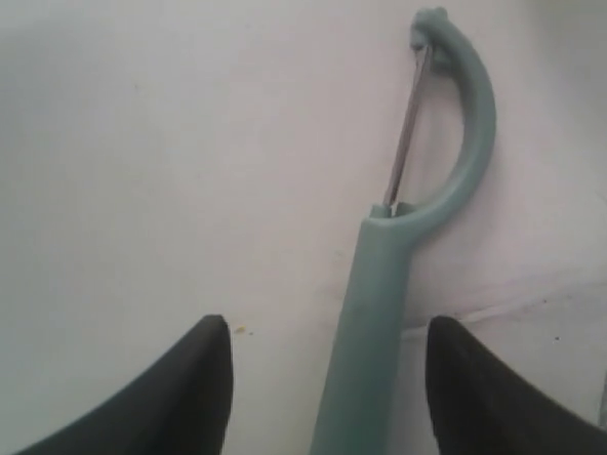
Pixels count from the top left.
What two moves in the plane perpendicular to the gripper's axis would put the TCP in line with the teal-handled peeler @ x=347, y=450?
right 0.6 centimetres / down 4.1 centimetres

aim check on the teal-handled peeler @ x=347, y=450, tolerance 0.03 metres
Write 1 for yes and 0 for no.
0

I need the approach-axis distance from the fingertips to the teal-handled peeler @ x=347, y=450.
1.4 centimetres

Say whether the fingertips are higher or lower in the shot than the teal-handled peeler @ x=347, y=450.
higher

